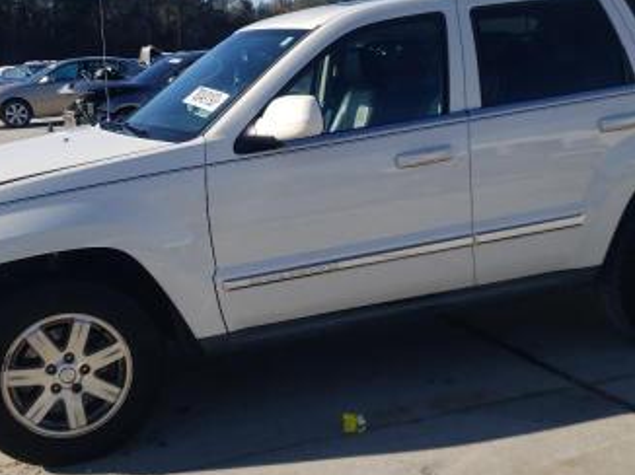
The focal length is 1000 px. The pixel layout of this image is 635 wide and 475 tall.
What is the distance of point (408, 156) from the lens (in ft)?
14.5

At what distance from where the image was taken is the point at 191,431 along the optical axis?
4480 mm

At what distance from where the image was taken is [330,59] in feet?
14.9

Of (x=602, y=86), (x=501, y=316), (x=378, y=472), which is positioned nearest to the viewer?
(x=378, y=472)

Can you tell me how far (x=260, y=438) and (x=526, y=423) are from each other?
1.15 meters

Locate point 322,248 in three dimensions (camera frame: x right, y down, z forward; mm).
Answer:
(21, 47, 4352)

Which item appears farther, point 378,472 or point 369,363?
point 369,363

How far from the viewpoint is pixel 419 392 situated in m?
4.73

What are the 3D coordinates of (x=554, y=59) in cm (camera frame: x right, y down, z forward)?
(113, -85, 483)

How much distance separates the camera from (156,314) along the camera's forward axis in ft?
14.6

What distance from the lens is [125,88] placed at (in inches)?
550

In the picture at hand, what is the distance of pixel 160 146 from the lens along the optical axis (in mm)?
4278

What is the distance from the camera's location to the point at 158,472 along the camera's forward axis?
161 inches

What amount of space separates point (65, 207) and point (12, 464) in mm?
1147

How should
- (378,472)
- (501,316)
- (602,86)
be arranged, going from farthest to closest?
1. (501,316)
2. (602,86)
3. (378,472)

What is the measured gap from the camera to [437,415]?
14.6ft

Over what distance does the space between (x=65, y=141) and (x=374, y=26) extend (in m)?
1.59

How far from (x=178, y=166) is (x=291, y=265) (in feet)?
2.09

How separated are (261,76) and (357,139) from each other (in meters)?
0.50

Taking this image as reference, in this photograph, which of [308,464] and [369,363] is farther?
[369,363]

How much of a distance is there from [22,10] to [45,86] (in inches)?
1929

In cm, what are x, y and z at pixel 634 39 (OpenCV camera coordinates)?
(156, -97, 496)

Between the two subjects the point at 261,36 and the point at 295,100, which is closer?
the point at 295,100
